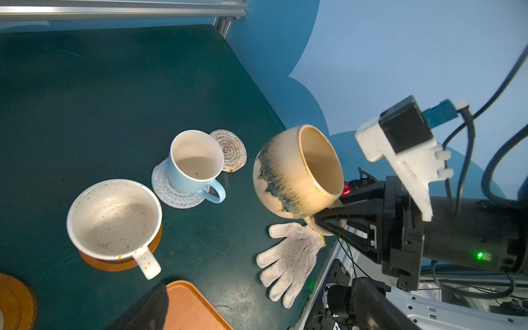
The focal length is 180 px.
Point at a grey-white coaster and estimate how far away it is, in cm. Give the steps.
Location: (171, 195)
Opposite edges: (154, 168), (190, 207)
Span in the image = √((190 - 154)² + (207 - 168)²) = 53 px
Real span ≈ 9.6 cm
Depth = focal length · real span / span in the image = 180 · 9.6 / 53 = 32.6 cm
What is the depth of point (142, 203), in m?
0.285
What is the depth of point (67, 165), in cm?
28.4
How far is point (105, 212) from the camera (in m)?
0.279
